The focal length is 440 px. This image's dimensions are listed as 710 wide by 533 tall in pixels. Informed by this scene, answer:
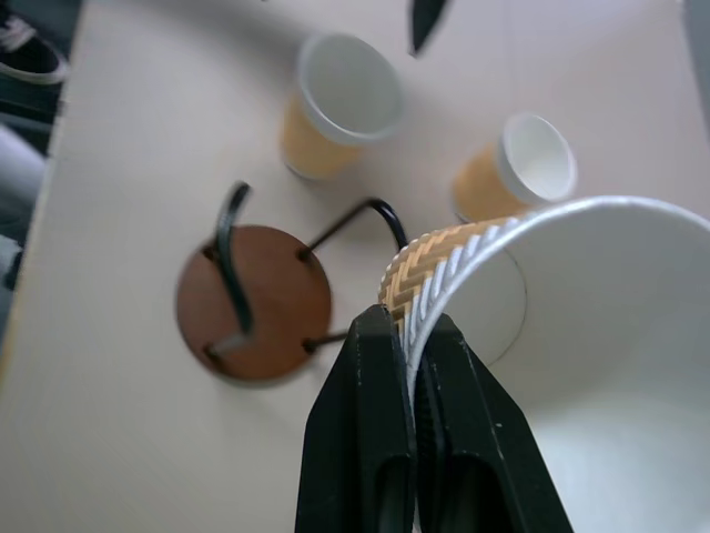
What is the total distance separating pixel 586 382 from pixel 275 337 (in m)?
0.21

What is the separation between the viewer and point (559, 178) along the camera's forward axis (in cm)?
34.9

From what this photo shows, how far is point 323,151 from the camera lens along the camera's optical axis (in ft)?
0.98

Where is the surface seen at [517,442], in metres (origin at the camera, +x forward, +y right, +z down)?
(0.061, 0.023, 0.024)

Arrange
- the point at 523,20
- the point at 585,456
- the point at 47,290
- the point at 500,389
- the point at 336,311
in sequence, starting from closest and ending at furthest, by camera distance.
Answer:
the point at 500,389 → the point at 585,456 → the point at 47,290 → the point at 336,311 → the point at 523,20

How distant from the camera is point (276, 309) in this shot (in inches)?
11.86

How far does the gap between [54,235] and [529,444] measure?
28.8cm

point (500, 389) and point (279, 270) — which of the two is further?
point (279, 270)

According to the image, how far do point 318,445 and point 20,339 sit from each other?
0.26 metres

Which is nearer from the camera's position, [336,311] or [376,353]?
[376,353]

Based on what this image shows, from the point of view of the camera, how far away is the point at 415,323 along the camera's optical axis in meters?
0.07

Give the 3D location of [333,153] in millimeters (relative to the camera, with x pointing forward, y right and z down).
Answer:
(299, -11, -77)

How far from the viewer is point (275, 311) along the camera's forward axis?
30.0 cm

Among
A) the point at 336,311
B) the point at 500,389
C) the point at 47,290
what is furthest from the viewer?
the point at 336,311

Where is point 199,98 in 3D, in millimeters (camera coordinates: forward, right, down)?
(323, -112, -125)

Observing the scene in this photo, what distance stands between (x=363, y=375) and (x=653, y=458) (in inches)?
3.54

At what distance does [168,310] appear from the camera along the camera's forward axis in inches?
10.97

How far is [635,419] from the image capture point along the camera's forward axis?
0.371 ft

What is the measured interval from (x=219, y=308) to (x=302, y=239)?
8.3cm

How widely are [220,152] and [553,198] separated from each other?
25.3 centimetres

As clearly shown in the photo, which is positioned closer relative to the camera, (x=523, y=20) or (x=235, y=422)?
(x=235, y=422)

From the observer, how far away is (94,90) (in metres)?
0.29

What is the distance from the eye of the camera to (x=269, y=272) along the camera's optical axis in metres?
0.30
